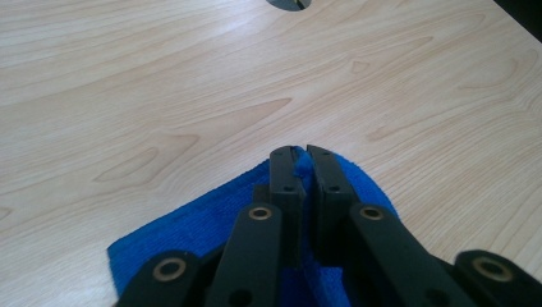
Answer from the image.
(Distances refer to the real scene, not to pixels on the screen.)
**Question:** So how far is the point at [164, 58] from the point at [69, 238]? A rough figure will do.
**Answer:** 126 millimeters

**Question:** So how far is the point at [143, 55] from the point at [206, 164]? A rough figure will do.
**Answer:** 93 millimeters

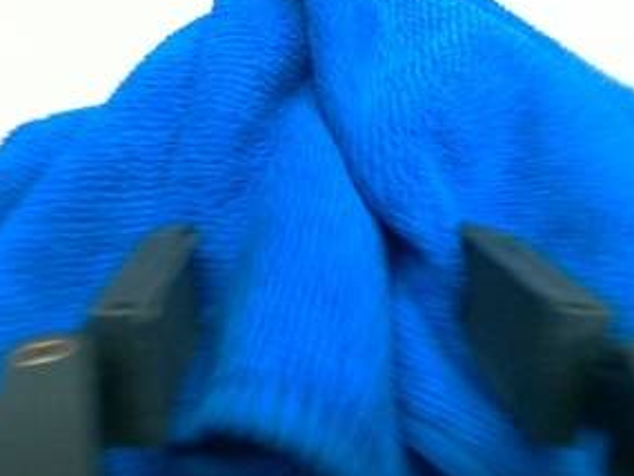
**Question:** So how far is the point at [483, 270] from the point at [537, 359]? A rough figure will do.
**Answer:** 19 millimeters

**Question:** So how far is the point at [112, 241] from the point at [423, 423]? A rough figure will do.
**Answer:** 69 millimeters

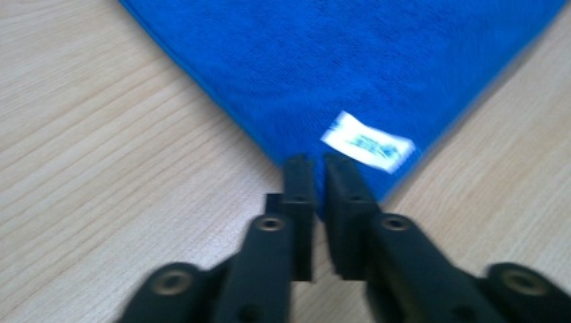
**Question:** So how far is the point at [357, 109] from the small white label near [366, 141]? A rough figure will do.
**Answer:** 22 millimeters

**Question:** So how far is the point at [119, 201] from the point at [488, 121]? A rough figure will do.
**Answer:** 192 millimeters

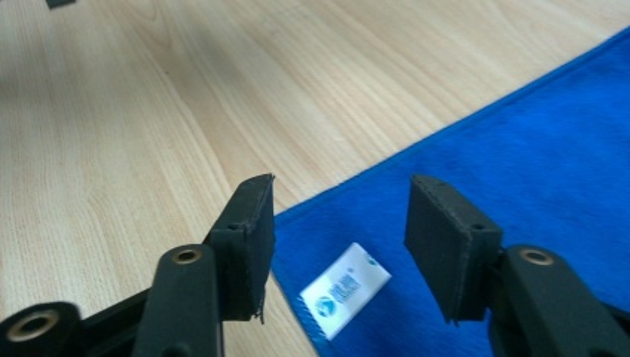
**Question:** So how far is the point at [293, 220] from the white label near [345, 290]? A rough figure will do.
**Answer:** 40 millimeters

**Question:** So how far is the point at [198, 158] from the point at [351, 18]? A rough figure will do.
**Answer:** 159 millimeters

